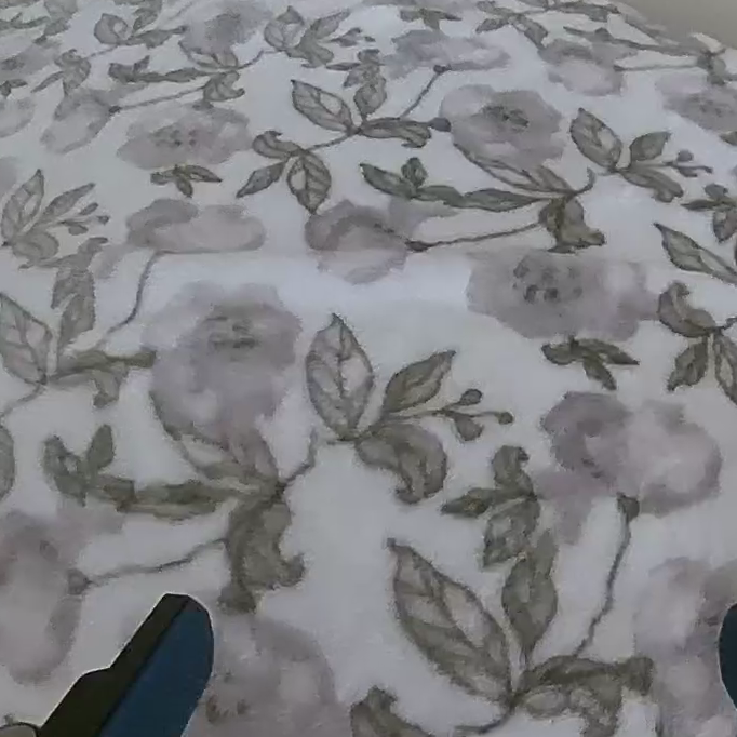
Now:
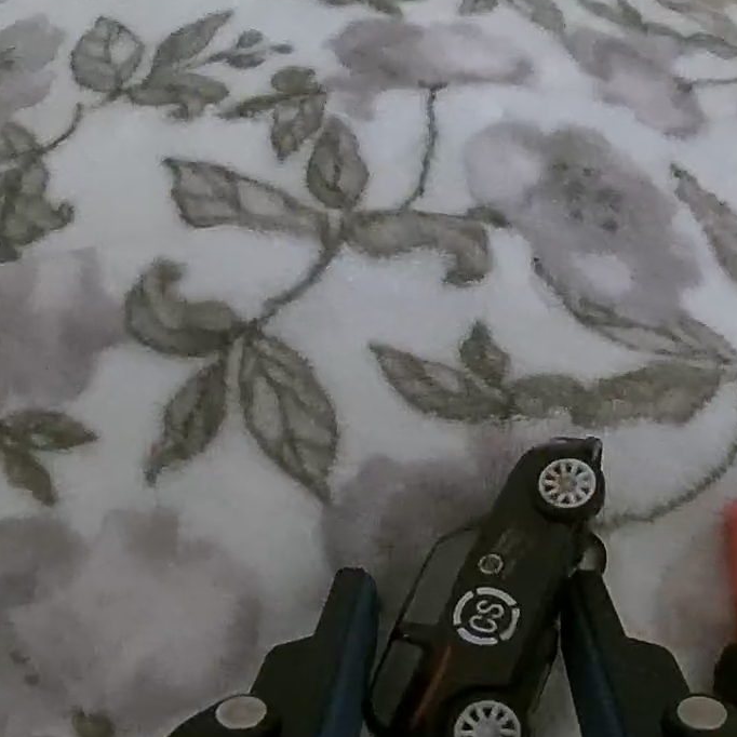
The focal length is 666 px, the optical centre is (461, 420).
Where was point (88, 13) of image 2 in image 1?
[570, 102]
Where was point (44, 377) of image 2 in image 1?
[606, 323]
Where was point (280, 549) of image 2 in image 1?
[733, 436]
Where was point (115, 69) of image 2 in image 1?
[605, 152]
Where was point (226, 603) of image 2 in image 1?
[705, 455]
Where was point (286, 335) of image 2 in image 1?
[734, 338]
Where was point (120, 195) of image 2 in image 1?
[633, 237]
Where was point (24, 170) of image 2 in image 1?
[565, 201]
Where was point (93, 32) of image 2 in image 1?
[580, 119]
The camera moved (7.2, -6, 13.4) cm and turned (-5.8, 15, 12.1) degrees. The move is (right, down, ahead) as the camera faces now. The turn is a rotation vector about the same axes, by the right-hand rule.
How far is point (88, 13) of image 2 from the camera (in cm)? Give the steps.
Same point in image 1: (570, 102)
Lens distortion: too large to triangulate
Depth ≈ 18.4 cm
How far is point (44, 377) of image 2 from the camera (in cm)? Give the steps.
Same point in image 1: (606, 323)
Lens distortion: too large to triangulate
Depth ≈ 12.8 cm
